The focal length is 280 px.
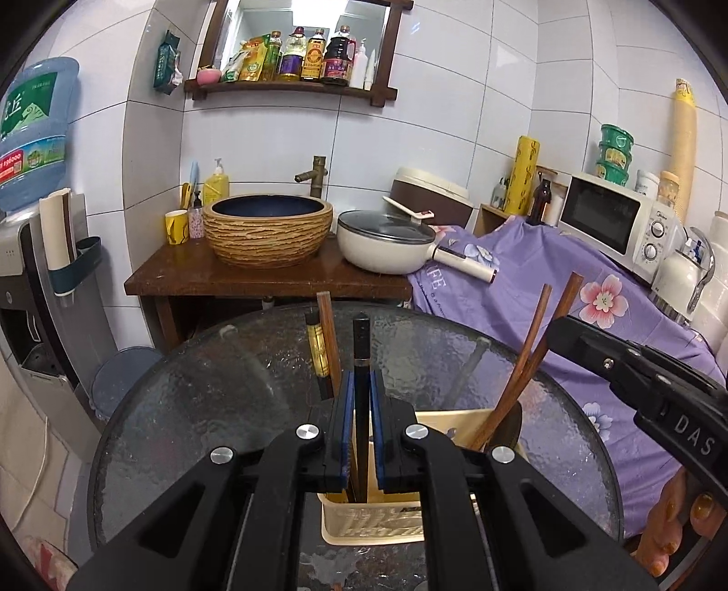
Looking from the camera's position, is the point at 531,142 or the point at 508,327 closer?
the point at 508,327

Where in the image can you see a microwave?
(619,218)

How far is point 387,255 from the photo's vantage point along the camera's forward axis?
69.5cm

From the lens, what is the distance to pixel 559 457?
0.303 meters

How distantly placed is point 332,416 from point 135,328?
91.7 centimetres

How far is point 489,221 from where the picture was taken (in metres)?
1.127

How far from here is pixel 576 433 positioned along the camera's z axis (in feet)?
1.127

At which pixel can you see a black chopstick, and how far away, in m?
(361, 363), 0.120 m

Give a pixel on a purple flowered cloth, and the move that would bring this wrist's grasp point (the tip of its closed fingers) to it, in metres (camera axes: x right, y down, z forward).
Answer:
[508,277], offset (0.432, -0.123, 0.619)

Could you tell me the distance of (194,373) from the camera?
1.205 feet

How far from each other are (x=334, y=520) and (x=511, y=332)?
2.146 ft

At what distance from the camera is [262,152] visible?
860 mm

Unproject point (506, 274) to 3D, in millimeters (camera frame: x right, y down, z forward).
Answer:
(422, -94, 746)

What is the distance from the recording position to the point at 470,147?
0.997 meters

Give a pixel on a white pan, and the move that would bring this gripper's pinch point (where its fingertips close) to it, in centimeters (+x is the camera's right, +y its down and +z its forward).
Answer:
(386, 243), offset (5.8, -19.1, 54.5)

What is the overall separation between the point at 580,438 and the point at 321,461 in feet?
1.641

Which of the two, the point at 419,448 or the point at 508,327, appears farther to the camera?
the point at 508,327

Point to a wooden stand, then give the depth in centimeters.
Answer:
(255,282), 63.3 centimeters

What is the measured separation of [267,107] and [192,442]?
1.023 meters

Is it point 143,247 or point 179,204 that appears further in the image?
point 179,204

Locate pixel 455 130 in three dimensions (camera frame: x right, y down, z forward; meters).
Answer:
(0.384, -0.735, 0.948)

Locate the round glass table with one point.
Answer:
[204, 409]

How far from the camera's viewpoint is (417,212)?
86.9cm
